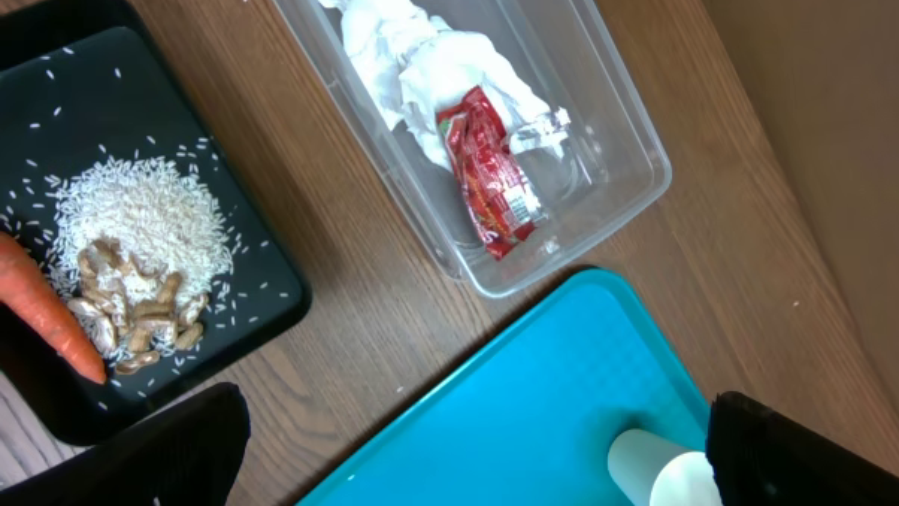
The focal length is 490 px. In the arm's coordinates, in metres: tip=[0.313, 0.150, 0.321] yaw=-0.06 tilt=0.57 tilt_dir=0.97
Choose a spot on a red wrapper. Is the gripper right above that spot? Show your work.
Red wrapper: pixel (502, 202)
Where the gripper would land: (355, 287)
Gap right in the image ≈ 0.112 m
Gap up in the image ≈ 0.072 m
Image right, in the arm's axes = (cos(yaw), sin(yaw)) = (cos(-0.06), sin(-0.06)) = (0.998, -0.060)
Image up, in the arm's axes = (-sin(yaw), cos(yaw)) = (0.060, 0.998)
Move = gap right · image right + gap up · image up = 0.112 · (0.998, -0.060) + 0.072 · (0.060, 0.998) = (0.116, 0.065) m
Target = tip + move = (0.313, 0.150) + (0.116, 0.065) = (0.429, 0.215) m
Length of the move = √(0.116² + 0.065²) = 0.133 m
Lined up (within 0.02 m)? 0.133 ≥ 0.02, so no
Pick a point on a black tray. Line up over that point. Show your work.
Black tray: pixel (78, 36)
Where the gripper would land: (355, 287)
Gap right in the image ≈ -0.200 m
Gap up in the image ≈ 0.183 m
Image right, in the arm's axes = (cos(yaw), sin(yaw)) = (cos(-0.06), sin(-0.06)) = (0.998, -0.060)
Image up, in the arm's axes = (-sin(yaw), cos(yaw)) = (0.060, 0.998)
Move = gap right · image right + gap up · image up = -0.200 · (0.998, -0.060) + 0.183 · (0.060, 0.998) = (-0.189, 0.195) m
Target = tip + move = (0.313, 0.150) + (-0.189, 0.195) = (0.124, 0.345) m
Length of the move = √((-0.189)² + 0.195²) = 0.272 m
Lined up before moving (within 0.02 m)? 0.272 ≥ 0.02, so no
